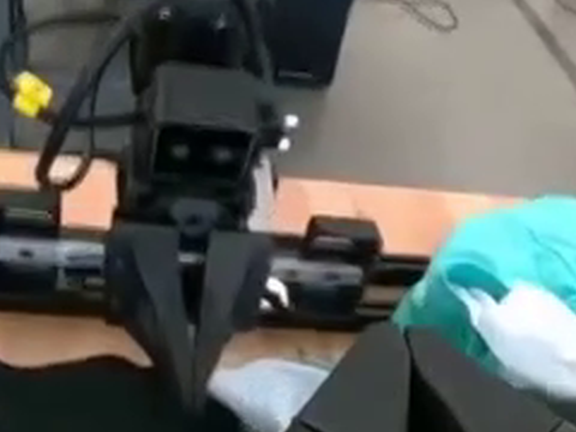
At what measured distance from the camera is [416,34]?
3049mm

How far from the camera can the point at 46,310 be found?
54.7 centimetres

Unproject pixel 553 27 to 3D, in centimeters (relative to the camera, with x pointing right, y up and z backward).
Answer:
(114.3, 80.9, -334.0)

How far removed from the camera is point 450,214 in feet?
2.478

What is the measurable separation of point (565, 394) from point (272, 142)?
209 millimetres

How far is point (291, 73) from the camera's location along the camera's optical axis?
8.488 ft

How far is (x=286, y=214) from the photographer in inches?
27.91

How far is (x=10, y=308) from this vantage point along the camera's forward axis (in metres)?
0.544

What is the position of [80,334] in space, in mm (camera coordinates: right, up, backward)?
(-142, -82, -541)

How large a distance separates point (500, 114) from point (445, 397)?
274.2cm

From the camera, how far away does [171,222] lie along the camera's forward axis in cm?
35.1

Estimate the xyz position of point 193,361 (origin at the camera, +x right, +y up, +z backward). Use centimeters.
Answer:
(-3.7, -5.7, -30.5)

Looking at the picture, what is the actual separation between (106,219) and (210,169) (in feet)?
0.997

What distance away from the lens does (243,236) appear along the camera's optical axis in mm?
343

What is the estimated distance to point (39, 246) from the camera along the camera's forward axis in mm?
352

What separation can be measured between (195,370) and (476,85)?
2.690 metres

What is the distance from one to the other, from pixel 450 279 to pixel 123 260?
0.218 m

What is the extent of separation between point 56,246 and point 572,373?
274 millimetres
